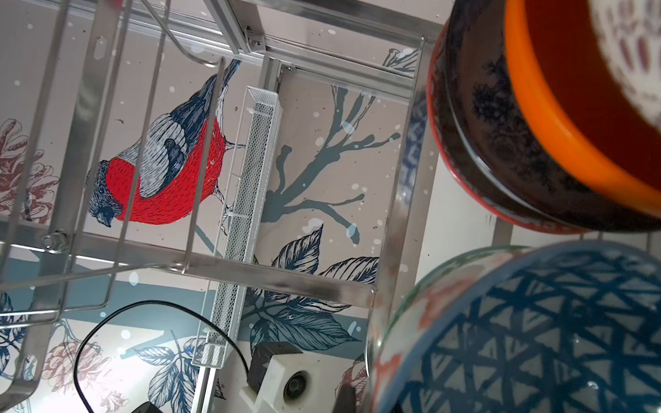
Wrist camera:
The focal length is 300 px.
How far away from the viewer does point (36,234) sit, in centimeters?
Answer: 18.1 centimeters
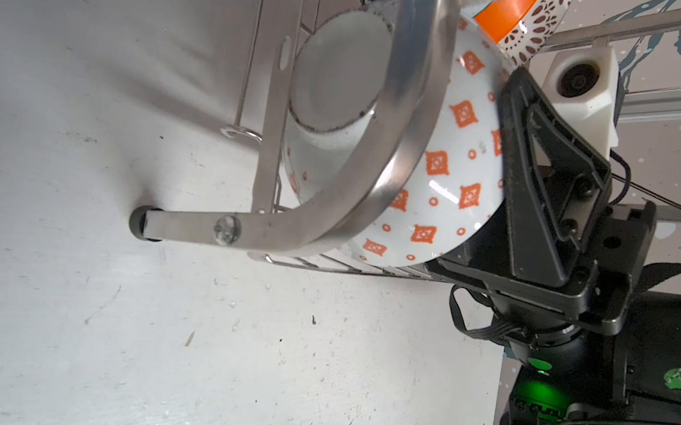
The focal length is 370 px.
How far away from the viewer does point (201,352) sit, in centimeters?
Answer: 21.5 centimeters
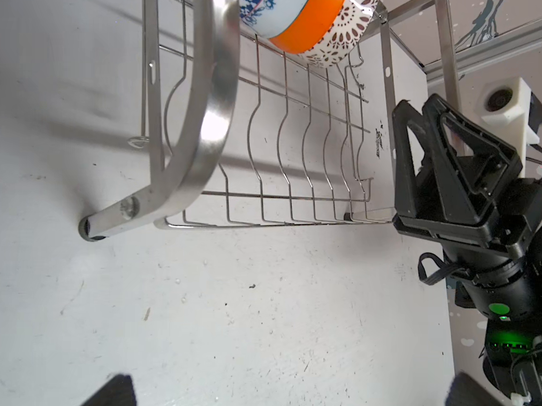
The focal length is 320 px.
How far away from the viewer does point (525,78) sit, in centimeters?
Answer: 67.1 centimeters
